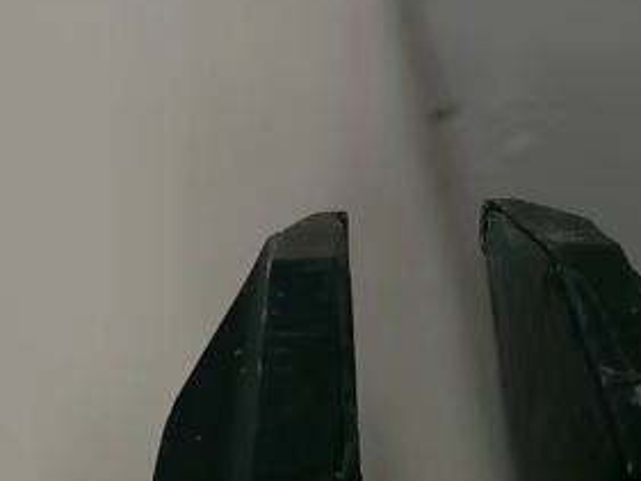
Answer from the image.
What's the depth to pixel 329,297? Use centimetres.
7.8 centimetres.

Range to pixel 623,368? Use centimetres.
7.0 centimetres.

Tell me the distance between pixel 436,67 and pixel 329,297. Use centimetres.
6.2 centimetres.

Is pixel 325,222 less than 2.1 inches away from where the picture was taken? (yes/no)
No.

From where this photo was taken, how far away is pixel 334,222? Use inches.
3.7 inches.

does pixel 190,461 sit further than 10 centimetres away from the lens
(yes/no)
No.

